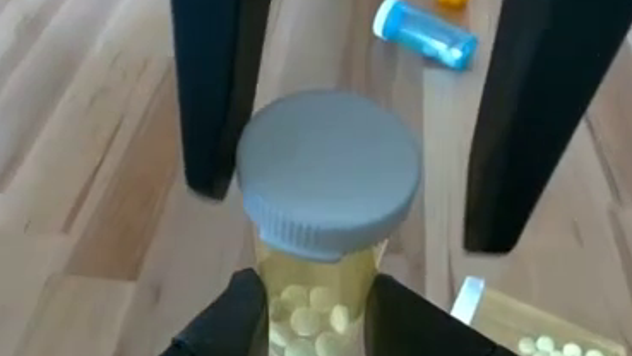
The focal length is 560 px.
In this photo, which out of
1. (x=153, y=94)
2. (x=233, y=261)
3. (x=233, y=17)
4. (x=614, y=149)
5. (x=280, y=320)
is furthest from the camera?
(x=153, y=94)

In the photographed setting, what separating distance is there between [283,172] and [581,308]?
0.694ft

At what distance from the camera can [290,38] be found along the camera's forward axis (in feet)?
1.249

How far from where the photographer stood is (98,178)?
29.5 cm

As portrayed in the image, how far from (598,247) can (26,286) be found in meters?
0.269

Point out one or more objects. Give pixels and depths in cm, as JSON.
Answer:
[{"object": "yellow pill bottle", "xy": [321, 243], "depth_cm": 7.8}]

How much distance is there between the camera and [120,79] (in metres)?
0.352

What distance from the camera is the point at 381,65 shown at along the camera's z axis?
360 mm

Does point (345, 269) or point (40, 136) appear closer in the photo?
point (345, 269)

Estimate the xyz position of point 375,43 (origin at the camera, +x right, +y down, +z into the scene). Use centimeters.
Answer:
(3.9, -8.9, 37.7)

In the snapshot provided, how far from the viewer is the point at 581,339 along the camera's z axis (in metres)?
0.224

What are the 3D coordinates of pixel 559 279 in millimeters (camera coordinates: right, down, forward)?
(109, 46, 256)

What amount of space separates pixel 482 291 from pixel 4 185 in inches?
9.79

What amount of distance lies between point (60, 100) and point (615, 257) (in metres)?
0.318

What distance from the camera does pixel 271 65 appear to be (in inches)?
14.18

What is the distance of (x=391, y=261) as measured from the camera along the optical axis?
261mm

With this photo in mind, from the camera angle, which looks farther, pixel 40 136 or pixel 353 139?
pixel 40 136

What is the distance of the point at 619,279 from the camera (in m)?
0.256
